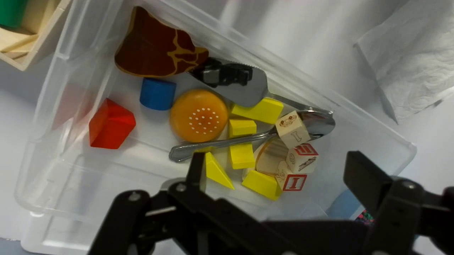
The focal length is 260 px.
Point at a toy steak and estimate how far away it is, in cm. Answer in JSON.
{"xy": [152, 46], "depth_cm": 26.0}
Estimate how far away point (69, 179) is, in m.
0.326
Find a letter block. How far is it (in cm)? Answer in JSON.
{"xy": [292, 131], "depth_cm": 32.1}
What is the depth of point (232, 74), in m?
0.290
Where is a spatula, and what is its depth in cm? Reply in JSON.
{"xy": [248, 86], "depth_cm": 30.2}
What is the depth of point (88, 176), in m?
0.331
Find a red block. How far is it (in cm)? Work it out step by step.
Location: (111, 124)
Edge pixels: (96, 147), (123, 107)
Span in pixels = sqrt((123 - 96)^2 + (147 - 107)^2) = 48 px
True span ≈ 5.1 cm
Depth = focal length * true span / span in pixels = 260 * 5.1 / 48 = 27.6 cm
